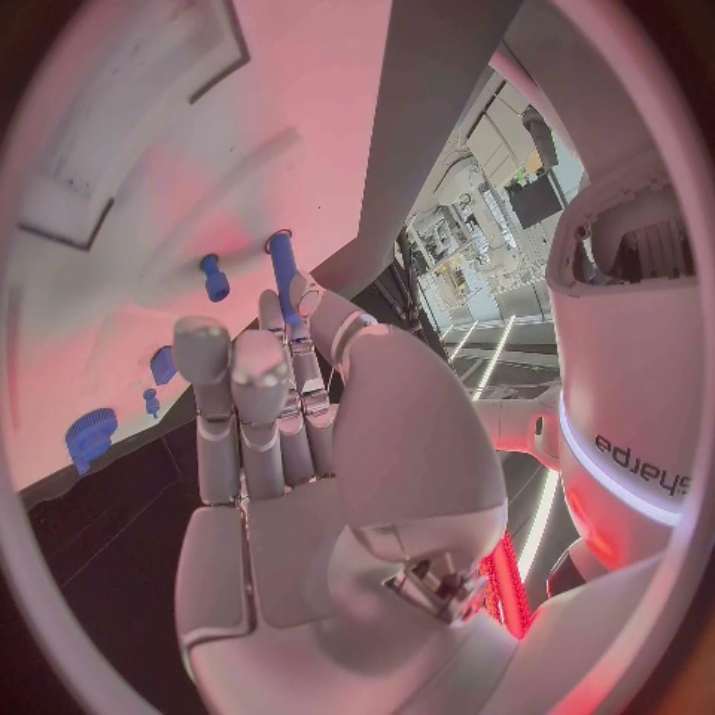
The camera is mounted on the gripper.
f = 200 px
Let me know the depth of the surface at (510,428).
326 millimetres

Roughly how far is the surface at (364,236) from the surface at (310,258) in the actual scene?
96 millimetres

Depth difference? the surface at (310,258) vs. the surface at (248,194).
121 millimetres

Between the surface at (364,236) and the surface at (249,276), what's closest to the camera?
The surface at (249,276)

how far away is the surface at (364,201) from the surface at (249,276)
123 millimetres

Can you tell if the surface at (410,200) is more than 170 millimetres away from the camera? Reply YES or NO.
YES

